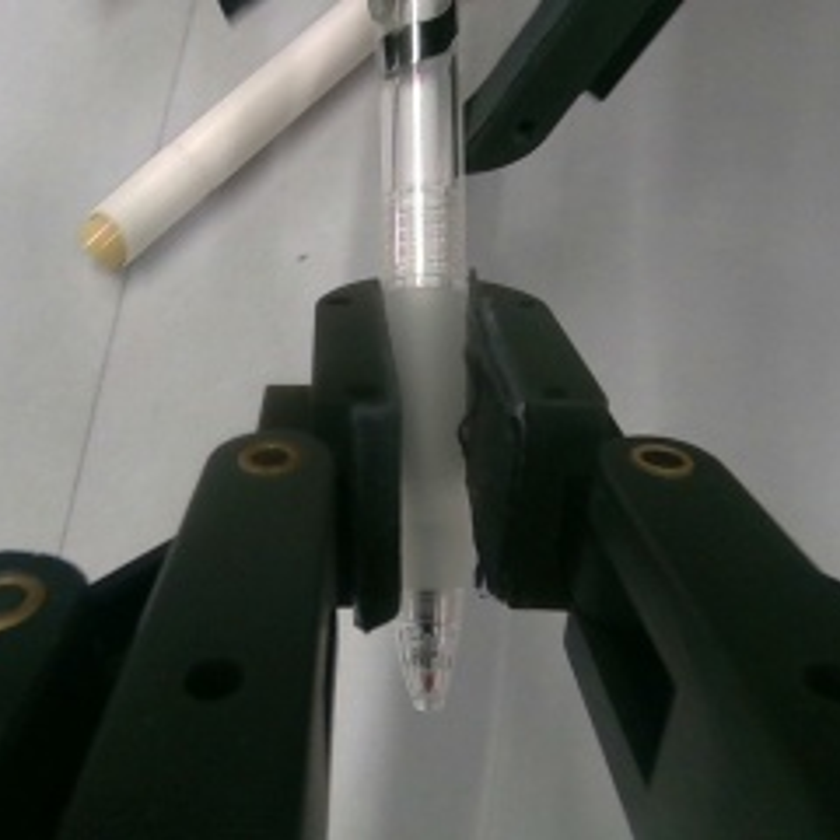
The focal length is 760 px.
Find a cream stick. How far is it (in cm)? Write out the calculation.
Position in the image: (225, 134)
Endpoints: (211, 110), (250, 155)
Size in pixels = sqrt((250 - 211)^2 + (155 - 110)^2) = 60 px
Physical size: about 1.2 cm
Depth = focal length * physical size / size in pixels = 760 * 1.2 / 60 = 15.2 cm
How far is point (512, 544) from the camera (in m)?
0.078
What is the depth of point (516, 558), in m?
0.079
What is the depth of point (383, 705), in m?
0.146
